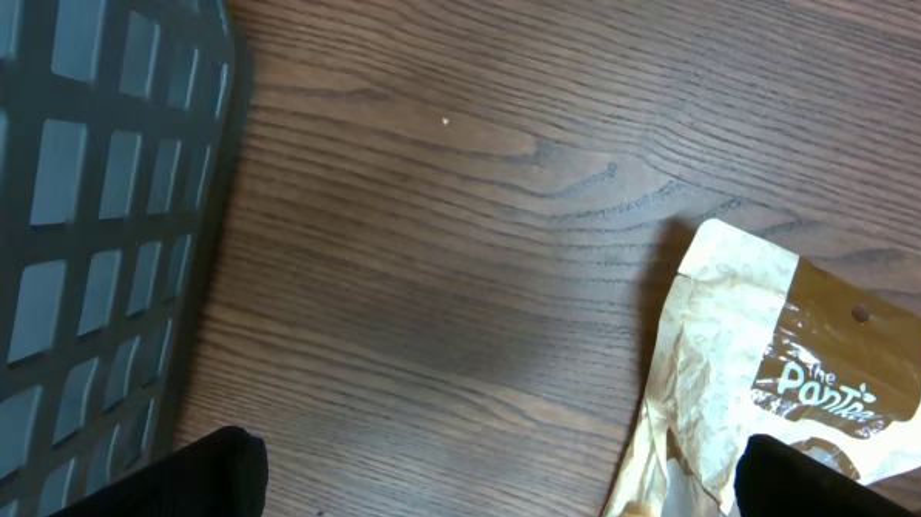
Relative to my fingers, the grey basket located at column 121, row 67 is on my left.
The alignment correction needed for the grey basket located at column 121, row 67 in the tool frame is 10.1 cm left and 6.4 cm up.
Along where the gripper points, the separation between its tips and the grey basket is 7.5 cm.
